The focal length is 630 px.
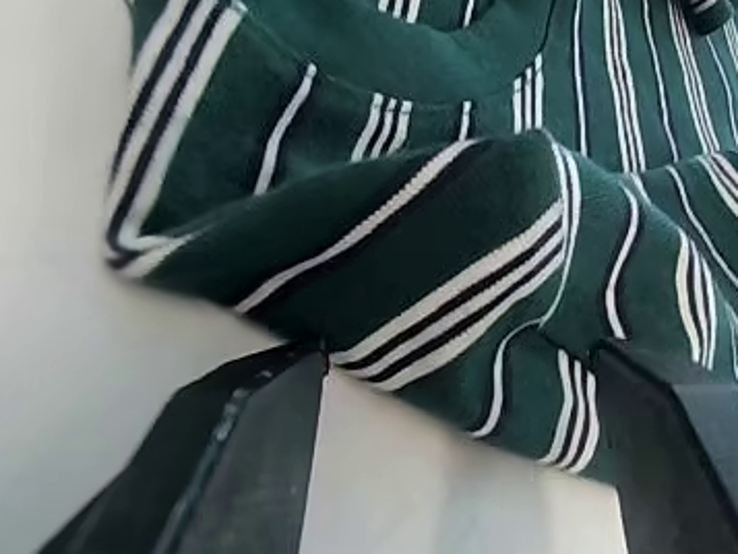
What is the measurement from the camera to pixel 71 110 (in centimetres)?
10.4

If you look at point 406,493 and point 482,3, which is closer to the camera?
point 406,493

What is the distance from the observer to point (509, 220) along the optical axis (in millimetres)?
94

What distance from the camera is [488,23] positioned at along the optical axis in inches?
6.26

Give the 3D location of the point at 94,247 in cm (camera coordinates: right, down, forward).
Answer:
(-4.0, -0.4, 9.8)

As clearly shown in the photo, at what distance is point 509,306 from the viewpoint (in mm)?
99

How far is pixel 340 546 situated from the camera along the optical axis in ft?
0.313

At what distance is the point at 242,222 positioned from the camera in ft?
0.309

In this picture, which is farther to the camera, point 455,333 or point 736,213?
point 736,213

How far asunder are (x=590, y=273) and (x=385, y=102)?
0.167ft

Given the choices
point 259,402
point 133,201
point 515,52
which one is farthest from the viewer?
point 515,52

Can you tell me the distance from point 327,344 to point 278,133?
36 millimetres

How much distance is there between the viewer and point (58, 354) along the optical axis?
0.091 meters

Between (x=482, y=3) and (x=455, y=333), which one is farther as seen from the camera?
(x=482, y=3)

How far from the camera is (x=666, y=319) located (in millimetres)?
122

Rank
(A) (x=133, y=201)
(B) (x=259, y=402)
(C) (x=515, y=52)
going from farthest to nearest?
1. (C) (x=515, y=52)
2. (A) (x=133, y=201)
3. (B) (x=259, y=402)

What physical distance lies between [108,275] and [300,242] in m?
0.028

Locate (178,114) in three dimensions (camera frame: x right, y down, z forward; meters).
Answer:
(-0.029, -0.025, 0.105)

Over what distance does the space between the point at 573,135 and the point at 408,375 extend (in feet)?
0.307

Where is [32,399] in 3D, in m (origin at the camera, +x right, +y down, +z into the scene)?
(-0.044, 0.016, 0.087)

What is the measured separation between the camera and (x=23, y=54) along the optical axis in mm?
107

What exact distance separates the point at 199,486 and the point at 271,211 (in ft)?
0.145

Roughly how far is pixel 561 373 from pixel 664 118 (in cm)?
12.2
